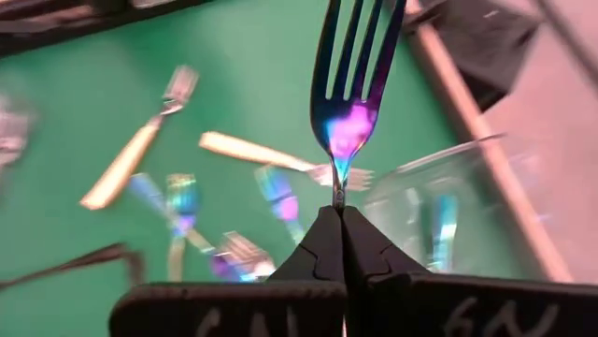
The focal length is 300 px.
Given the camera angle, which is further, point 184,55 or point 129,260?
point 184,55

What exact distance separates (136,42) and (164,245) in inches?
11.22

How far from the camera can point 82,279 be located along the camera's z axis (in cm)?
33.6

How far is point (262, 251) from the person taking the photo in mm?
350

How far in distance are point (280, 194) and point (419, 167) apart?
0.582 feet

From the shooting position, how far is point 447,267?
34.7 centimetres

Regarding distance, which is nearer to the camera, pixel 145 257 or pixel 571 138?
pixel 145 257

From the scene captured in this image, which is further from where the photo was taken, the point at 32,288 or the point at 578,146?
the point at 578,146

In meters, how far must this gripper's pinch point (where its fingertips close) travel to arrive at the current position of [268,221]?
0.260

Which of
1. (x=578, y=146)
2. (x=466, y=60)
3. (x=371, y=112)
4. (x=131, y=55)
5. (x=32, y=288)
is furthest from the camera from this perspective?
(x=578, y=146)

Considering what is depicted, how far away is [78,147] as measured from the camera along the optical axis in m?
0.378

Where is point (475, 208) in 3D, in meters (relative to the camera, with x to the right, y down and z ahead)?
(0.215, 0.047, 0.368)

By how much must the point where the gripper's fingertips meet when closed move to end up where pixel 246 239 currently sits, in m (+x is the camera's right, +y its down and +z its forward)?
(-0.073, 0.062, 0.245)

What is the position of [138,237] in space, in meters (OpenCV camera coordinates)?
(-0.187, 0.078, 0.350)

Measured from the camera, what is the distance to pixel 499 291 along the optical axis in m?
0.035

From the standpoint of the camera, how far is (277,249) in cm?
35.2

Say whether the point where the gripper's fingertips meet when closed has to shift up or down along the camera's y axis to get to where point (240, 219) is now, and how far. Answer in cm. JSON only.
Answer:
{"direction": "down", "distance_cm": 4.1}

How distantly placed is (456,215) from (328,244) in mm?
345

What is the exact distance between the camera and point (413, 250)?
1.162 feet

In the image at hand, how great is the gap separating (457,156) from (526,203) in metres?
0.092

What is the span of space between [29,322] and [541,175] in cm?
152.4

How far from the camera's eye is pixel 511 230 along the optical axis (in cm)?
35.1

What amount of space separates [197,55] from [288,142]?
0.591 feet

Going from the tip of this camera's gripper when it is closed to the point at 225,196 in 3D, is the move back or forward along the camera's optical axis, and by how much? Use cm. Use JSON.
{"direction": "forward", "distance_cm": 25.9}

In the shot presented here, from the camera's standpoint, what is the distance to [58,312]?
1.069 feet

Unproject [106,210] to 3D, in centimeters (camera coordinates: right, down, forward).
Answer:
(-23.0, 4.8, 35.8)

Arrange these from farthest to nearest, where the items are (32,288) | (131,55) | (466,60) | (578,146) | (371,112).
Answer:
(578,146), (466,60), (131,55), (32,288), (371,112)
